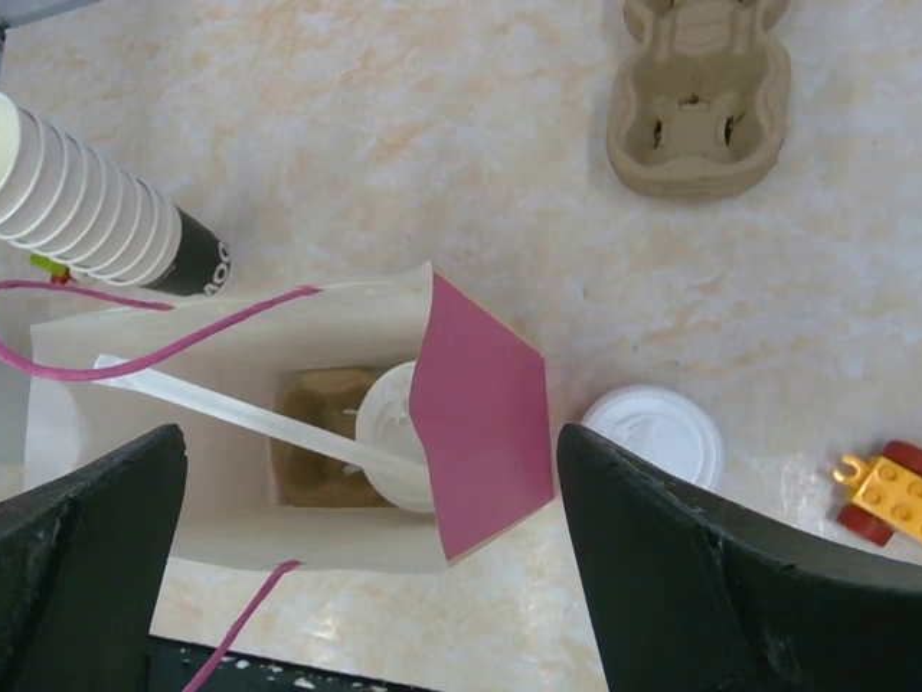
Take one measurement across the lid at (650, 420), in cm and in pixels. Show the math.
Actual span ≈ 8.4 cm
Edge pixels: (606, 395), (723, 461)
Span in pixels = √((723 − 606)² + (461 − 395)²) = 134 px
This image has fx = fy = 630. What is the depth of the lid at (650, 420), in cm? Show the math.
Depth = focal length × actual span / span in pixels = 630 × 8.4 / 134 = 39.5 cm
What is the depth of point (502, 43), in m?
0.540
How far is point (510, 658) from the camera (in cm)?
45.1
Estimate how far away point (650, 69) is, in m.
0.423
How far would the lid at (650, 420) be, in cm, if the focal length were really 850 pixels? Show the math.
Depth = focal length × actual span / span in pixels = 850 × 8.4 / 134 = 53.3 cm
